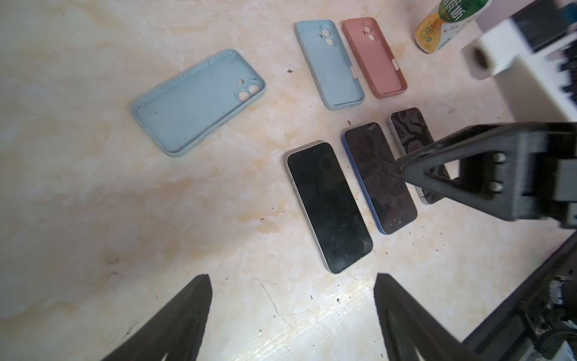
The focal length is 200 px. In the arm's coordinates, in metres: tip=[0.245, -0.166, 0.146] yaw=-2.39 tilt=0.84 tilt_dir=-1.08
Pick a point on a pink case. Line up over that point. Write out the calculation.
Pink case: at (373, 54)
Going straight down, the gripper lands at: (256, 264)
Error right in the picture ≈ 0.189 m
Error up in the picture ≈ 0.320 m
Picture right, in the arm's axes = (cos(yaw), sin(yaw)) = (cos(-2.39), sin(-2.39)) = (-0.731, -0.683)
Picture up, in the arm's axes = (-sin(yaw), cos(yaw)) = (0.683, -0.731)
Move = error right × picture right + error up × picture up = 0.189 × (-0.731, -0.683) + 0.320 × (0.683, -0.731) = (0.080, -0.363) m
Goal = tip + move = (0.245, -0.166) + (0.080, -0.363) = (0.325, -0.529) m
Distance to move = √(0.080² + (-0.363)²) = 0.372 m
Lined up before moving (within 0.02 m)? 0.372 ≥ 0.02, so no
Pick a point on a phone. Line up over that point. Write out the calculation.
Phone: at (341, 235)
Going straight down, the gripper lands at: (256, 264)
Error right in the picture ≈ 0.104 m
Error up in the picture ≈ 0.030 m
Picture right, in the arm's axes = (cos(yaw), sin(yaw)) = (cos(-2.39), sin(-2.39)) = (-0.731, -0.683)
Picture up, in the arm's axes = (-sin(yaw), cos(yaw)) = (0.683, -0.731)
Move = error right × picture right + error up × picture up = 0.104 × (-0.731, -0.683) + 0.030 × (0.683, -0.731) = (-0.056, -0.093) m
Goal = tip + move = (0.245, -0.166) + (-0.056, -0.093) = (0.189, -0.259) m
Distance to move = √((-0.056)² + (-0.093)²) = 0.109 m
Lined up before moving (within 0.02 m)? 0.109 ≥ 0.02, so no
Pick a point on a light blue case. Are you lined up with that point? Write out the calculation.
Light blue case: at (327, 58)
Going straight down, the gripper lands at: (256, 264)
Error right in the picture ≈ 0.098 m
Error up in the picture ≈ 0.286 m
Picture right, in the arm's axes = (cos(yaw), sin(yaw)) = (cos(-2.39), sin(-2.39)) = (-0.731, -0.683)
Picture up, in the arm's axes = (-sin(yaw), cos(yaw)) = (0.683, -0.731)
Move = error right × picture right + error up × picture up = 0.098 × (-0.731, -0.683) + 0.286 × (0.683, -0.731) = (0.124, -0.276) m
Goal = tip + move = (0.245, -0.166) + (0.124, -0.276) = (0.369, -0.442) m
Distance to move = √(0.124² + (-0.276)²) = 0.303 m
Lined up (within 0.02 m)? 0.303 ≥ 0.02, so no
